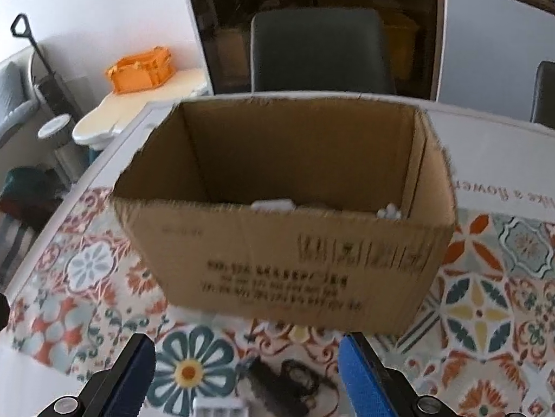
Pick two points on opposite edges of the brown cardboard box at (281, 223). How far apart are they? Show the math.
Actual size ≈ 20.1 cm
Edges: (268, 318), (299, 98)
Size in the image = √((299 - 268)² + (318 - 98)²) = 222 px
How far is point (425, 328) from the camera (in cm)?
28.0
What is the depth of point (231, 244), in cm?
22.4
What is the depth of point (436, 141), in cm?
21.0
